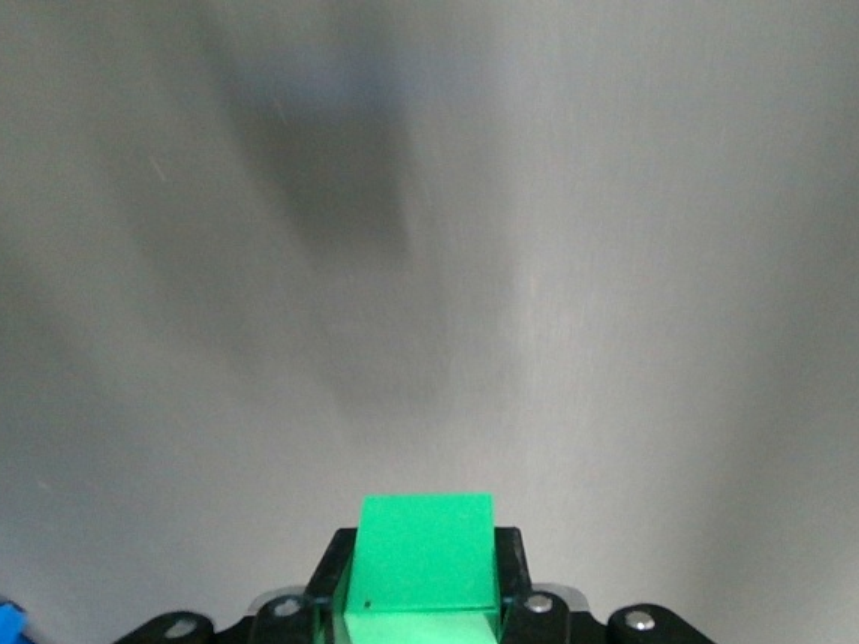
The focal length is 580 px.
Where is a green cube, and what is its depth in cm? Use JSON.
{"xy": [422, 587], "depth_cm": 13.1}
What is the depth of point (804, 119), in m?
0.191
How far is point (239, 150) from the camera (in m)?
0.190
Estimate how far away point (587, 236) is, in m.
0.214
